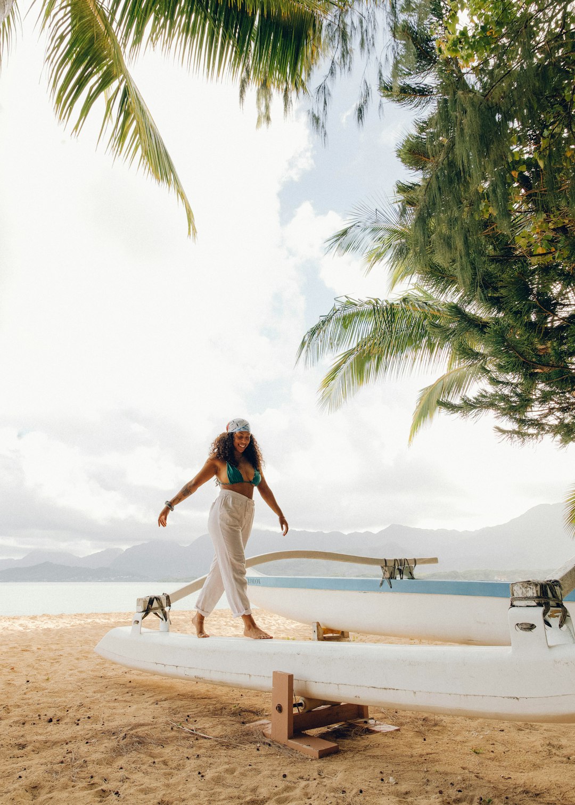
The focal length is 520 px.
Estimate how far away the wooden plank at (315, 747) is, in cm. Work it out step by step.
Endpoints: (288, 739), (333, 753)
Actual span ≈ 19.9 cm
Apparent span = √((333 - 288)² + (753 - 739)²) = 47 px
Distance = focal length × actual span / apparent span = 520 × 19.9 / 47 = 220.2 cm
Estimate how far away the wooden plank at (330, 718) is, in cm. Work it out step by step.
Endpoints: (293, 723), (368, 707)
Actual span ≈ 35.4 cm
Apparent span = √((368 - 293)² + (723 - 707)²) = 77 px
Distance = focal length × actual span / apparent span = 520 × 35.4 / 77 = 239.1 cm
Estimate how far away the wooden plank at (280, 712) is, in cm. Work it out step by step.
Endpoints: (284, 672), (282, 744)
Actual span ≈ 31.0 cm
Apparent span = √((284 - 282)² + (744 - 672)²) = 72 px
Distance = focal length × actual span / apparent span = 520 × 31.0 / 72 = 223.9 cm
